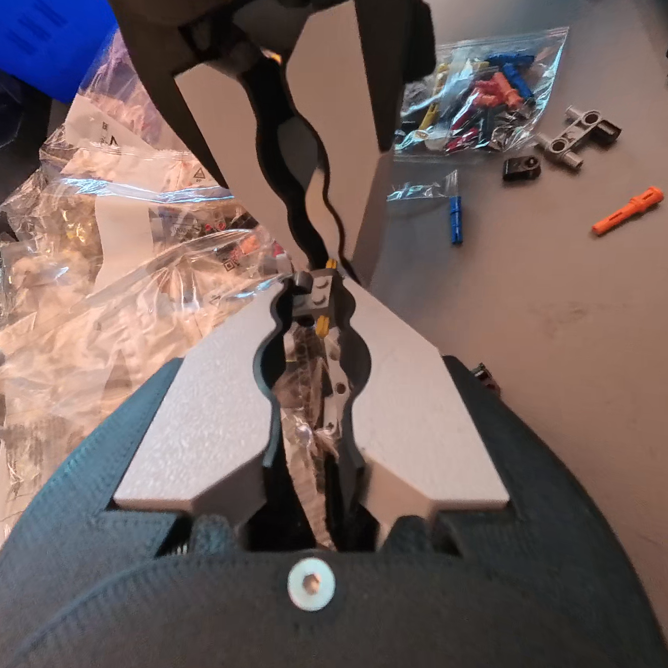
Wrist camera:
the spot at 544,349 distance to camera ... 16.5 centimetres
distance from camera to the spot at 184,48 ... 11.5 centimetres
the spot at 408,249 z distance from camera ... 19.9 centimetres
